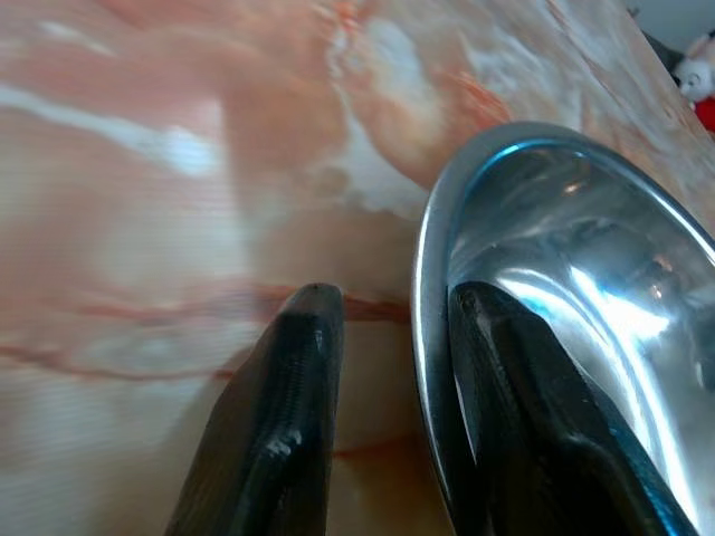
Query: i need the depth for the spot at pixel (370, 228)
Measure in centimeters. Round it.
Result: 14 cm
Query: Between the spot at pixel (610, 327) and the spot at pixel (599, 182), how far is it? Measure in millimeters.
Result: 61 mm
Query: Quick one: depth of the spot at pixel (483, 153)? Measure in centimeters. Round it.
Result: 13 cm
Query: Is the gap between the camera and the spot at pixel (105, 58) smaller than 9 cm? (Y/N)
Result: N
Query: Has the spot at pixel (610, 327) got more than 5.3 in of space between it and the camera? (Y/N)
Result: Y
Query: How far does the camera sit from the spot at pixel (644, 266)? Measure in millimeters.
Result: 180 mm
